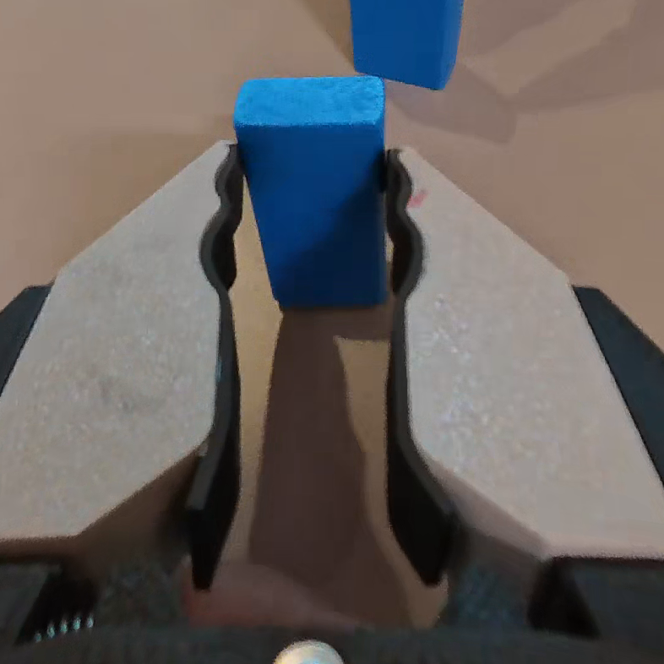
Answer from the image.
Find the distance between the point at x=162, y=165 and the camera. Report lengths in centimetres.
That's 19.8 cm.
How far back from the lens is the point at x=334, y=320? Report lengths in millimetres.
Its depth is about 178 mm.
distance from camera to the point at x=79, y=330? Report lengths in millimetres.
Roughly 87 mm.
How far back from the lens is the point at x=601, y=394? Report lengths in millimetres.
I'd estimate 82 mm.
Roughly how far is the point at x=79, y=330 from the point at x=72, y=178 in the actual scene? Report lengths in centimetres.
Approximately 13.0 cm.
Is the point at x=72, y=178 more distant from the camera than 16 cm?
yes
